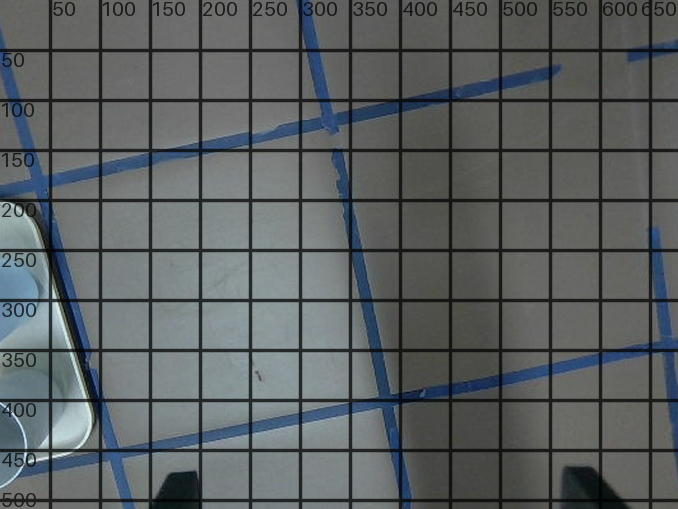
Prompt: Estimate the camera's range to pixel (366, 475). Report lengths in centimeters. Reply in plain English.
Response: About 51.4 centimetres from the camera.

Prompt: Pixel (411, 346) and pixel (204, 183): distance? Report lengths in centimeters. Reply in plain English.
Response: approx 21.8 centimetres

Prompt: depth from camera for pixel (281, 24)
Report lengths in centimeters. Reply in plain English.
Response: I'd say 46.0 centimetres.

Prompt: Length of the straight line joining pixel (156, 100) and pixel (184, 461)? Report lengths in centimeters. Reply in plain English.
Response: Roughly 30.6 centimetres.

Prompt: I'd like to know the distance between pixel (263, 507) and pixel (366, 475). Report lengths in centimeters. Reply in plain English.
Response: It's about 9.6 centimetres.

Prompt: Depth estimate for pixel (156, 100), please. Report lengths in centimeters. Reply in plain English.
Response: The camera is 46.7 centimetres from pixel (156, 100).

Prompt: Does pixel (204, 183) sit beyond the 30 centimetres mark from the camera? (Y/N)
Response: Y

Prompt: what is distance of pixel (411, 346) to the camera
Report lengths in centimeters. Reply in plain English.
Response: Somewhere near 49.9 centimetres.

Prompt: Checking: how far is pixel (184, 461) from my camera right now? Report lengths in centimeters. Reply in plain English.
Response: About 51.1 centimetres.

